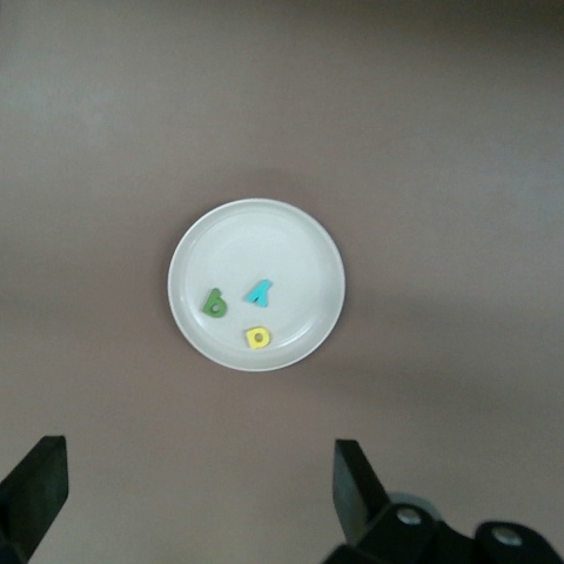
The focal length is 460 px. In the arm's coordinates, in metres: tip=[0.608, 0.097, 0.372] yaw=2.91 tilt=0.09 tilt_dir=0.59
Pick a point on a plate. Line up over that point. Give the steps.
Plate: pixel (248, 246)
Where the gripper would land: (242, 276)
Gap right in the image ≈ 0.008 m
Gap up in the image ≈ 0.035 m
Image right, in the arm's axes = (cos(yaw), sin(yaw)) = (cos(2.91), sin(2.91)) = (-0.973, 0.230)
Image up, in the arm's axes = (-sin(yaw), cos(yaw)) = (-0.230, -0.973)
Move = gap right × image right + gap up × image up = 0.008 × (-0.973, 0.230) + 0.035 × (-0.230, -0.973) = (-0.016, -0.032) m
Target = tip + move = (0.608, 0.097) + (-0.016, -0.032) = (0.592, 0.065) m
Distance to move = √((-0.016)² + (-0.032)²) = 0.036 m
Lined up to begin with (within 0.02 m)? 0.036 ≥ 0.02, so no
